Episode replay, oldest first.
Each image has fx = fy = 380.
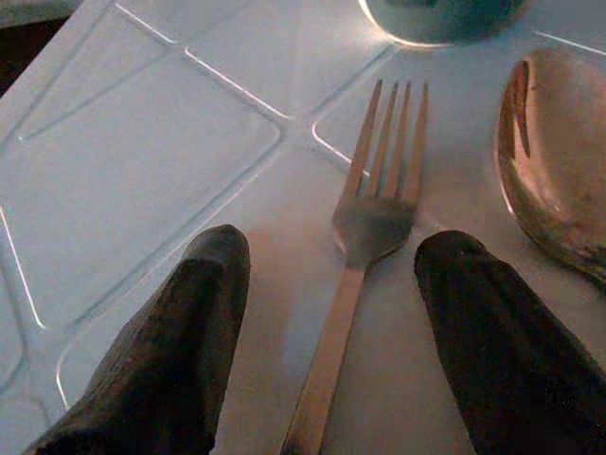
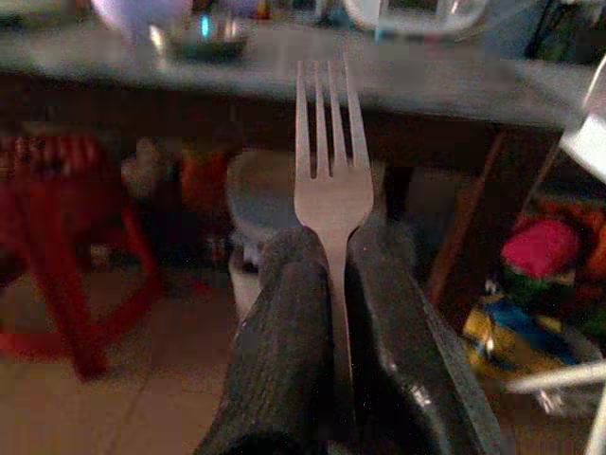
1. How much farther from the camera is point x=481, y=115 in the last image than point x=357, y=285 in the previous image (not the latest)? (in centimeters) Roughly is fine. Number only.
30
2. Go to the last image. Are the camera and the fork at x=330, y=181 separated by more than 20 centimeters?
No.
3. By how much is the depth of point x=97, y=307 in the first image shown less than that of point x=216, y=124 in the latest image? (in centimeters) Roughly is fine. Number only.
35
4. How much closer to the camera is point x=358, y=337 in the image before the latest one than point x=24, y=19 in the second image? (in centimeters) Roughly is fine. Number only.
45
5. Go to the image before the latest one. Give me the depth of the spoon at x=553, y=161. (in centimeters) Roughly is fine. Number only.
10
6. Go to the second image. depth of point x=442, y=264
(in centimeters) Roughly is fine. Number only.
57
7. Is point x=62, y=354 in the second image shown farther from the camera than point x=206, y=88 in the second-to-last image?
Yes.
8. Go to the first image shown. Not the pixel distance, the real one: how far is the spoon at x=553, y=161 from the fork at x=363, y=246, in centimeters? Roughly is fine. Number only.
6
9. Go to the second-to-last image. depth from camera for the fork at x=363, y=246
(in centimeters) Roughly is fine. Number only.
11
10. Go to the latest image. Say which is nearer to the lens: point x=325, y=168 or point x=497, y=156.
point x=325, y=168
